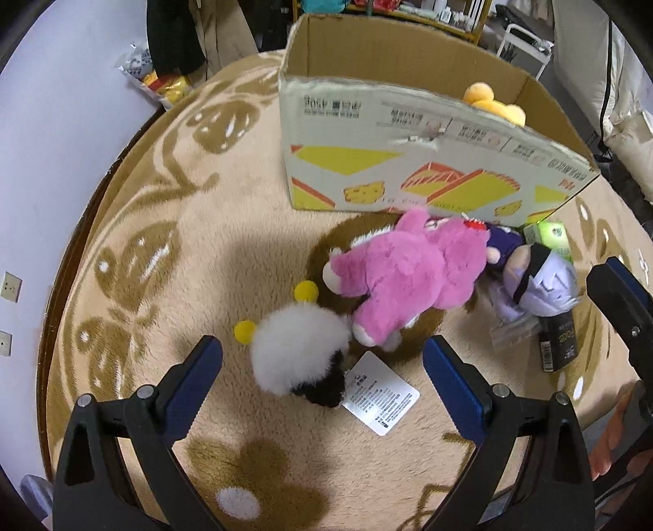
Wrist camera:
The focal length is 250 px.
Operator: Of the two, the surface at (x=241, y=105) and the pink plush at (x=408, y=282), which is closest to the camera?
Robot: Between the surface at (x=241, y=105) and the pink plush at (x=408, y=282), the one closer to the camera is the pink plush at (x=408, y=282).
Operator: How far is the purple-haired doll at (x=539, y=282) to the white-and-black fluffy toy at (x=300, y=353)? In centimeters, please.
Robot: The purple-haired doll at (x=539, y=282) and the white-and-black fluffy toy at (x=300, y=353) sit about 15.8 cm from each other.
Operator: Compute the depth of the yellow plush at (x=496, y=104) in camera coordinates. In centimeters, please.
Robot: The camera is separated from the yellow plush at (x=496, y=104) by 13.8 cm.
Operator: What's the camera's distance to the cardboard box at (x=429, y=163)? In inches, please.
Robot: The depth of the cardboard box at (x=429, y=163) is 5.2 in.
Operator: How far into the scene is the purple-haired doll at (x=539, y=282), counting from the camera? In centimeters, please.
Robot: In this image, the depth of the purple-haired doll at (x=539, y=282) is roughly 12.1 cm.
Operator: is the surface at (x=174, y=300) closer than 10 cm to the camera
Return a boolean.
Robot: false
